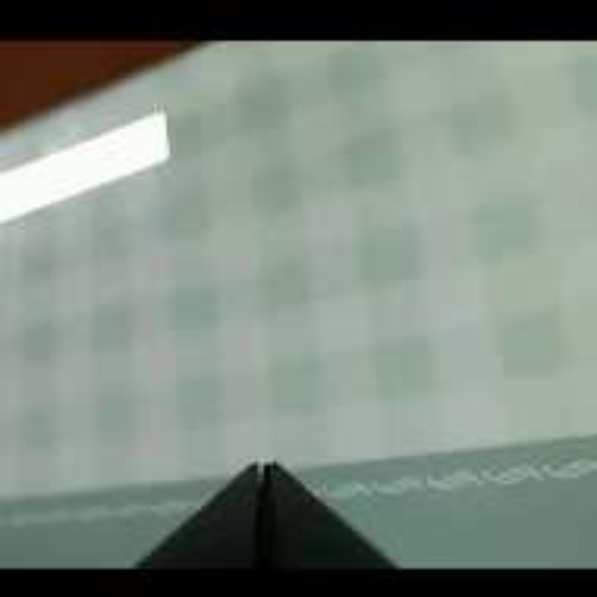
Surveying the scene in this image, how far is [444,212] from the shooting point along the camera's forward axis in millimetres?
502

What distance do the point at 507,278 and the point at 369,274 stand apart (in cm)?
9.4

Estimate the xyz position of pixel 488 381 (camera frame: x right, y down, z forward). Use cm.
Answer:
(11.9, 5.3, 45.9)

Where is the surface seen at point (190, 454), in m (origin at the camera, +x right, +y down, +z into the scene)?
(-0.082, 0.117, 0.533)

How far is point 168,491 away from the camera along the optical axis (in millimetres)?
533

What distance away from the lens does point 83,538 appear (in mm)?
561

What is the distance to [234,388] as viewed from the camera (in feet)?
1.757

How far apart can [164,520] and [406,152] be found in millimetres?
322

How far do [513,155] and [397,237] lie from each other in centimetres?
9.1

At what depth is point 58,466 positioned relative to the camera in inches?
22.88

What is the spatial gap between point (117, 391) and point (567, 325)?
1.118 feet

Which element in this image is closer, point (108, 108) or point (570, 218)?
point (570, 218)

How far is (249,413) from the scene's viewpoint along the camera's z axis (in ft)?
1.719

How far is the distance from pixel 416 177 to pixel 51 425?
1.175 ft

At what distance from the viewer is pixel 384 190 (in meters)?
0.523

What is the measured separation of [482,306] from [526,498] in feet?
0.402

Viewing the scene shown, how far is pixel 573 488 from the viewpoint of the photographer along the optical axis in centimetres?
42.5

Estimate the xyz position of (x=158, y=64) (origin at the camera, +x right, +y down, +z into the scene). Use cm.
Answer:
(-12.1, -20.2, 63.2)

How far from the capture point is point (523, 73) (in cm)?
49.8
